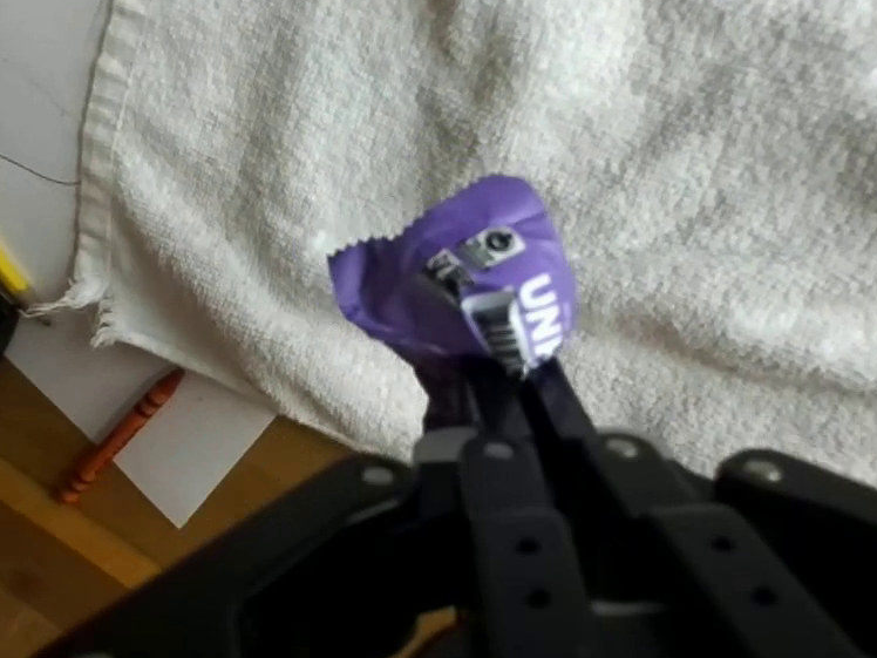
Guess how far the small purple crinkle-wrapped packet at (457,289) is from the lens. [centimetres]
15.0 centimetres
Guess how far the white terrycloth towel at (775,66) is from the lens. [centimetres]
22.5 centimetres
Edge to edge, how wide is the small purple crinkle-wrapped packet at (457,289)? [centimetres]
3.8 centimetres
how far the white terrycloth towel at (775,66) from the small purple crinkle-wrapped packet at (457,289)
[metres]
0.133 metres
